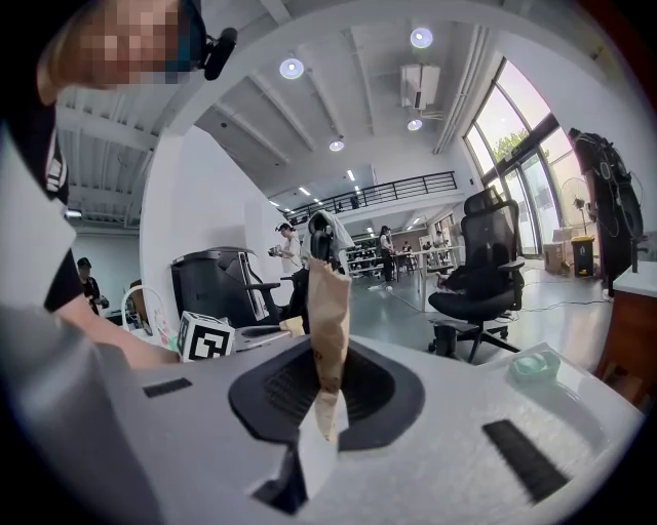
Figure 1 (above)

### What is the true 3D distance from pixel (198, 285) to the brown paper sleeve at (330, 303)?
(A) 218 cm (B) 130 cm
(B)

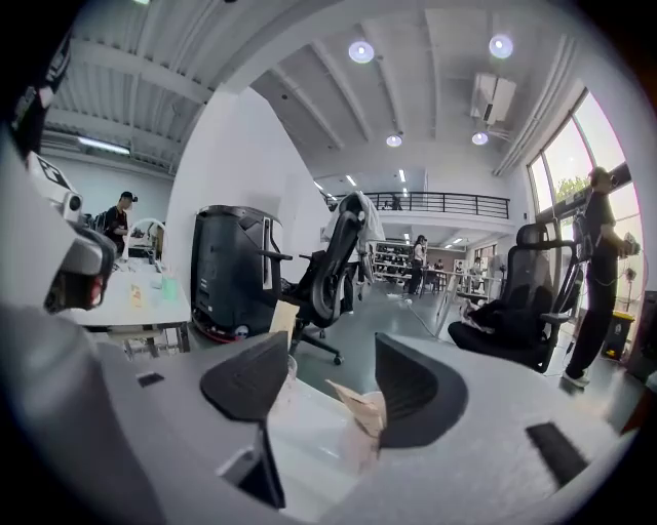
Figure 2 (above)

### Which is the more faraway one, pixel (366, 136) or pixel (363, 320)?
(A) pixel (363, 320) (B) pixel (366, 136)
(B)

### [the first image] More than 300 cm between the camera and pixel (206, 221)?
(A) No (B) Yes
(A)

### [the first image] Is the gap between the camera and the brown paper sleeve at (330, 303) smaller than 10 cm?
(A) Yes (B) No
(A)

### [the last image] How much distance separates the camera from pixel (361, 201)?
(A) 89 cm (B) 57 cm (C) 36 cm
(A)

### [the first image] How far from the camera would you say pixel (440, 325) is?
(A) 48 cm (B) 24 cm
(B)

